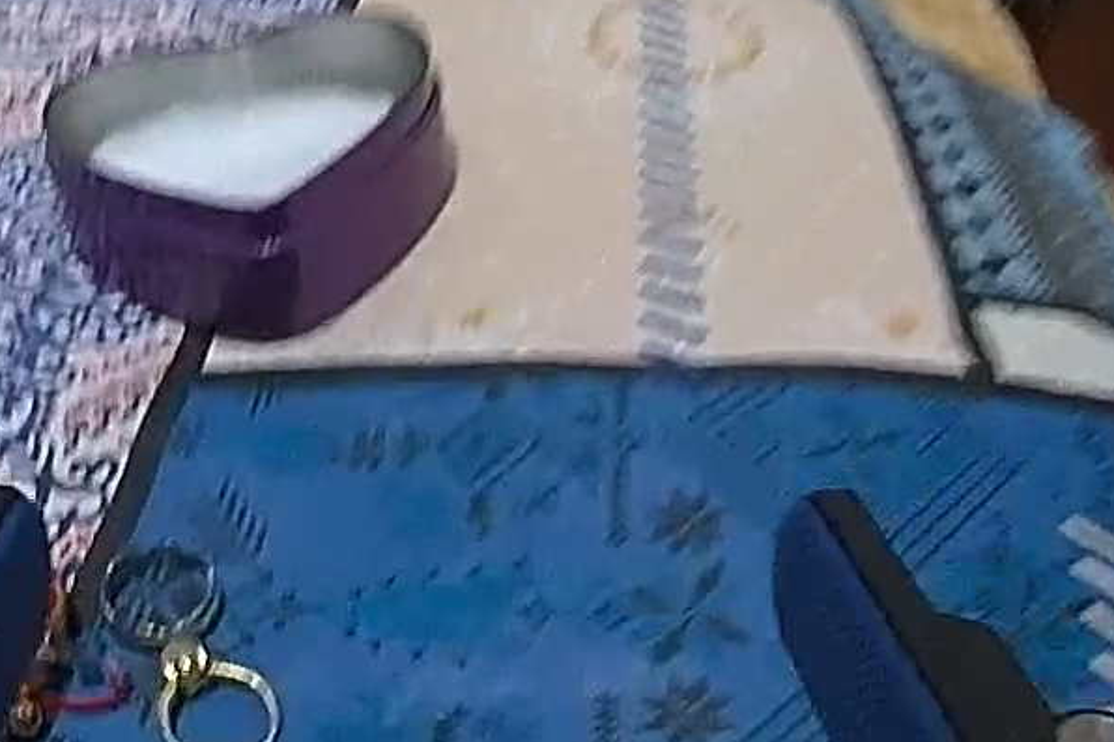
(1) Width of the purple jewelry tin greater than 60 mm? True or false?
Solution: True.
